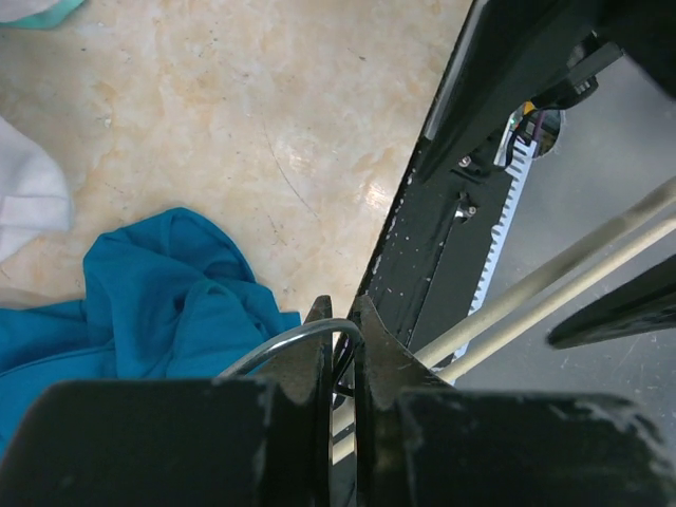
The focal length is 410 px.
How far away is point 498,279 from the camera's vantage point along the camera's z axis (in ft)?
1.479

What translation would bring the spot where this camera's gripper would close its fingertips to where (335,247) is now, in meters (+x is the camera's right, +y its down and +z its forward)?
(-0.009, -0.026, 0.256)

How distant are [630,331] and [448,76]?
387mm

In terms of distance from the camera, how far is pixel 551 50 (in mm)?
113

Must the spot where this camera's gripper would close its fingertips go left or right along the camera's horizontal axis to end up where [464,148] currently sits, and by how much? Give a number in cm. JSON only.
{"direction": "right", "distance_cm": 3.9}

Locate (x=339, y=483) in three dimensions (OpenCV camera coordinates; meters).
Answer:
(-0.004, 0.226, 0.404)

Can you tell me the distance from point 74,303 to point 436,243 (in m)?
0.336

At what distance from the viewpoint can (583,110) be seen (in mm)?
485

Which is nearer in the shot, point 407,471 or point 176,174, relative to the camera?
point 407,471

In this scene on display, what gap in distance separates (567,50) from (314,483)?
0.133 meters

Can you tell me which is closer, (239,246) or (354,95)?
(239,246)

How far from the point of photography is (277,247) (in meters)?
0.390

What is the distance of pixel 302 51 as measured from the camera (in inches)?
15.69

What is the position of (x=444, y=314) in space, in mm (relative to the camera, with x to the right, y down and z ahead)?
(105, 63, 431)

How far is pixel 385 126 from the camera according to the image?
1.383ft

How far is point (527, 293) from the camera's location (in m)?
0.144

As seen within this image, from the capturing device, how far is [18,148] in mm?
238

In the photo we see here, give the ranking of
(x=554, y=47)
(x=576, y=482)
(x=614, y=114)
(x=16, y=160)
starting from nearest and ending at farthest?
(x=576, y=482) → (x=554, y=47) → (x=16, y=160) → (x=614, y=114)

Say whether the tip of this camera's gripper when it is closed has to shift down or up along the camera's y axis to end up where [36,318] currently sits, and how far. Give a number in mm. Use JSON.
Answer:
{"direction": "down", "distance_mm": 30}

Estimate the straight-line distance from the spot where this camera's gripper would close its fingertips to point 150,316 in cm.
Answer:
20.8

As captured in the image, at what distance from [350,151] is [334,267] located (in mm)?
117

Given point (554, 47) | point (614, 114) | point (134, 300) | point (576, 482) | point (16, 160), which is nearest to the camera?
point (576, 482)

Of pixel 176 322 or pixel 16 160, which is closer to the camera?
pixel 16 160

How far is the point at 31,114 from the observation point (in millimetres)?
335

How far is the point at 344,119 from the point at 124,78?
0.201 m

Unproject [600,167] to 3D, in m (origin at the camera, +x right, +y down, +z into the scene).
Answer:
(0.309, -0.104, 0.491)

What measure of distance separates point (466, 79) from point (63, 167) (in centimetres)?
34.9
